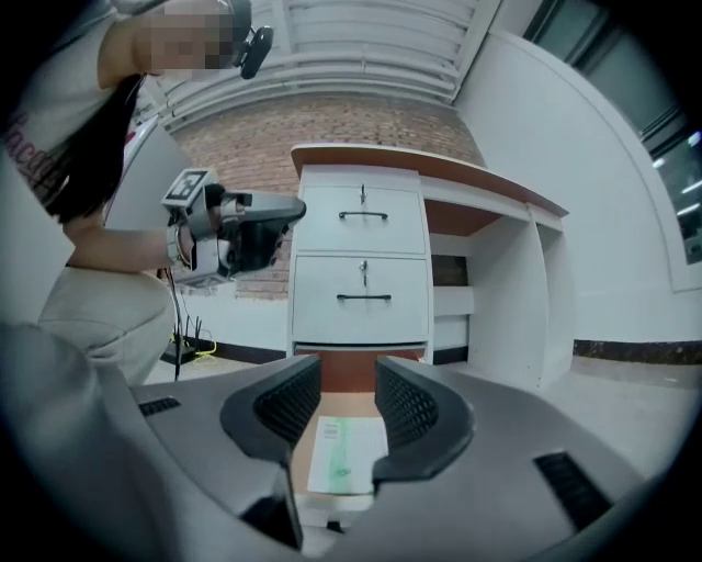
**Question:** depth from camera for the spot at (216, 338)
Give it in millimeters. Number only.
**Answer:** 795

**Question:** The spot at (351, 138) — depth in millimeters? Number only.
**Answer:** 1091

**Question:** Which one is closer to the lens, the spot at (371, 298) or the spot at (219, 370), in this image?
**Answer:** spot at (371, 298)

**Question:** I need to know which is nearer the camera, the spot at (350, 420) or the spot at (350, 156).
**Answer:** spot at (350, 420)

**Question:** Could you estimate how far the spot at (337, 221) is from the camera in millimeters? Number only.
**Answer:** 381

